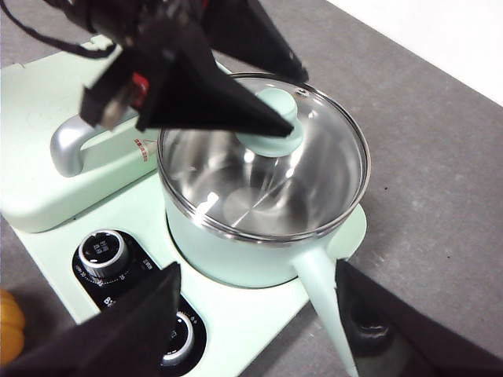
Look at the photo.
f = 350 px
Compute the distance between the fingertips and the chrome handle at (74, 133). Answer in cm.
roughly 21.8 cm
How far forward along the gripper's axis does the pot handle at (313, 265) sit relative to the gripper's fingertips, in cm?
Close to 10.2 cm.
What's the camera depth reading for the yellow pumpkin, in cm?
It's about 27.2 cm away.
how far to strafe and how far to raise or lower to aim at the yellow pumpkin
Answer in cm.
19.0 cm left and 11.7 cm down.
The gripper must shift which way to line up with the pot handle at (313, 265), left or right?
Right.
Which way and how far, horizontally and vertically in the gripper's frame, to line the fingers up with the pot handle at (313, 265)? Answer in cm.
Move the gripper 3.7 cm right and 6.5 cm down.
